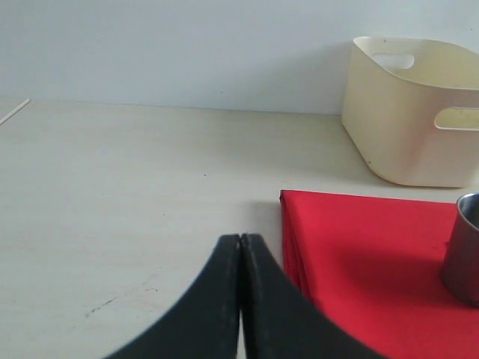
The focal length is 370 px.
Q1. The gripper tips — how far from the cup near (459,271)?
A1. About 0.262 metres

